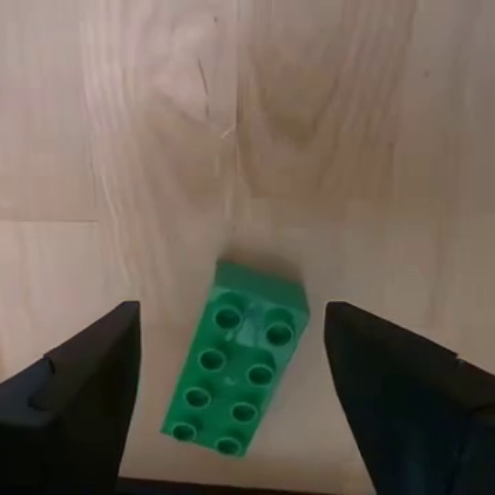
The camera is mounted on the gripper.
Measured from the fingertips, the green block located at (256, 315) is 2.6 centimetres away.
